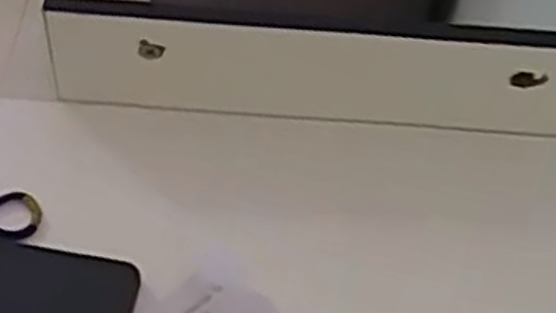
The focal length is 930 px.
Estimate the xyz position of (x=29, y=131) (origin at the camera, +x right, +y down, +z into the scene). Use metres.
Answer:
(-0.181, -0.018, 0.669)

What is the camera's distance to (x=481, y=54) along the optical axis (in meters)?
0.631

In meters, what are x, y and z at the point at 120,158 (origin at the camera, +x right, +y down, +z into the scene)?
(-0.115, 0.001, 0.679)

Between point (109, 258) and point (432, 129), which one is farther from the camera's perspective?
point (432, 129)

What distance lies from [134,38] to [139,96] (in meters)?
0.056

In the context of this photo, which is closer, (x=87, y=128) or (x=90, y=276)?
(x=90, y=276)

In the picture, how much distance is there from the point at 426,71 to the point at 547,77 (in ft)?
0.265

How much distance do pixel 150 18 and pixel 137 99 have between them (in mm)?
81

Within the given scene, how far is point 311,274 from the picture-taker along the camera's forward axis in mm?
623

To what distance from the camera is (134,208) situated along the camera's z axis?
2.098 ft

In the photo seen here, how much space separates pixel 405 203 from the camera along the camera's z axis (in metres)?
0.683

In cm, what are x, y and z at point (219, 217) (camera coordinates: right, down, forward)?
(-4.1, 4.3, 65.7)

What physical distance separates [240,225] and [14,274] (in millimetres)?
156

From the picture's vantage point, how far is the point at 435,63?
648 mm

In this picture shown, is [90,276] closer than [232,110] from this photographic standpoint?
Yes

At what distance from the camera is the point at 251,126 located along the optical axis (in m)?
0.693

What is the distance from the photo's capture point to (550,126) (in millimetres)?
676

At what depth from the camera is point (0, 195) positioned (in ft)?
2.073

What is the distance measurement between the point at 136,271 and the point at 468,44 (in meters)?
0.265

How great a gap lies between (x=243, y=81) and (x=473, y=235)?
0.195 meters

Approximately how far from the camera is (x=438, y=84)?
66.3 cm
